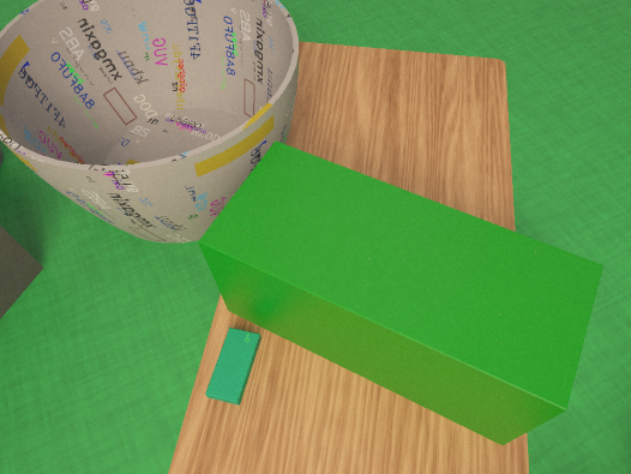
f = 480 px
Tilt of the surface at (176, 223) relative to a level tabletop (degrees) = 74
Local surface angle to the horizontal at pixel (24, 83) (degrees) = 81
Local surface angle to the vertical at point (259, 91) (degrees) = 17
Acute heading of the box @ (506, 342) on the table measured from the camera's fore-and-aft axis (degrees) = 60
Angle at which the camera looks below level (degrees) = 56
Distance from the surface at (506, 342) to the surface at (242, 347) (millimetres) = 204
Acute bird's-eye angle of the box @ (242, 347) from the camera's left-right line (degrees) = 76
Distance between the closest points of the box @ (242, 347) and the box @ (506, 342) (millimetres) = 9
